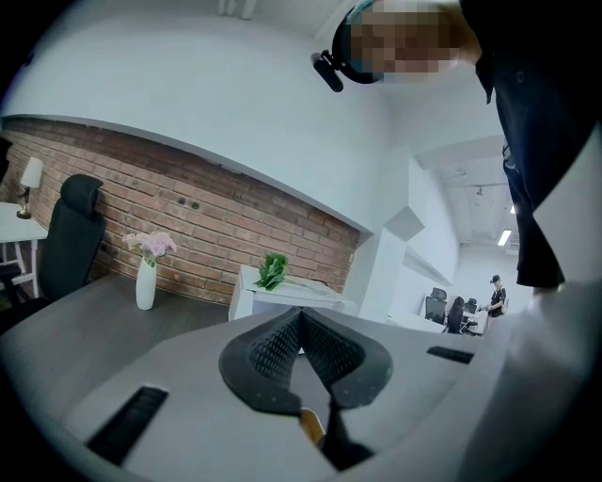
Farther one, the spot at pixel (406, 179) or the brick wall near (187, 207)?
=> The spot at pixel (406, 179)
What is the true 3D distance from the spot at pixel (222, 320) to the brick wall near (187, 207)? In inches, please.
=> 21.2 inches
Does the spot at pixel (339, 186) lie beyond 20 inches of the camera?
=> Yes
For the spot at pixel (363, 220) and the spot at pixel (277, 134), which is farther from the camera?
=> The spot at pixel (363, 220)
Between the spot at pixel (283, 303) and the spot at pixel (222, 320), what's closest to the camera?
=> The spot at pixel (283, 303)
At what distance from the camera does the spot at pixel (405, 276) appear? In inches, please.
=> 60.5 inches
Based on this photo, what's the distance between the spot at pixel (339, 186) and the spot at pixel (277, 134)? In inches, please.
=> 17.0 inches
